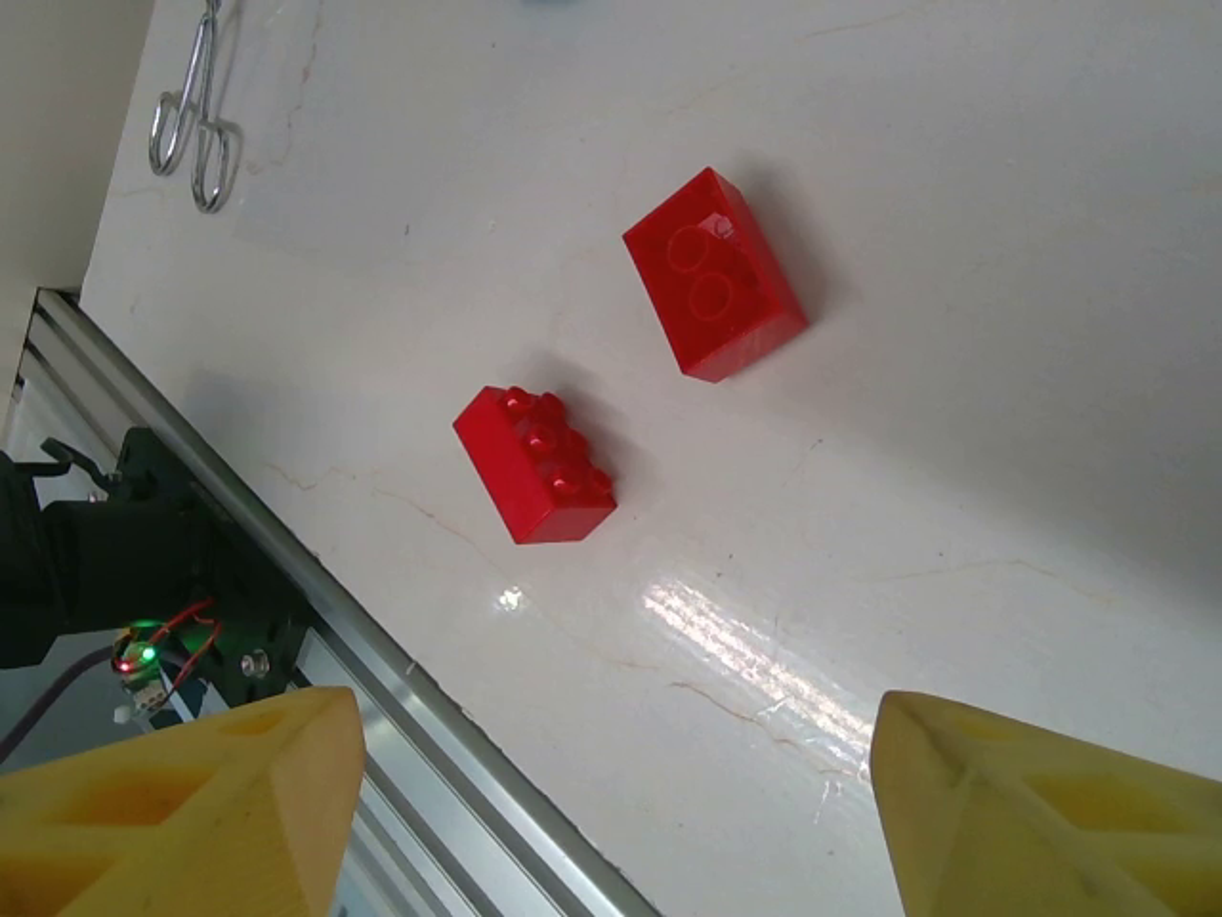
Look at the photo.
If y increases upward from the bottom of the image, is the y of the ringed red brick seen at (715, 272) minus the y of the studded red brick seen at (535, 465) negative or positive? Positive.
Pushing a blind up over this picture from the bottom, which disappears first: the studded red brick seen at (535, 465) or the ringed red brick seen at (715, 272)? The studded red brick.
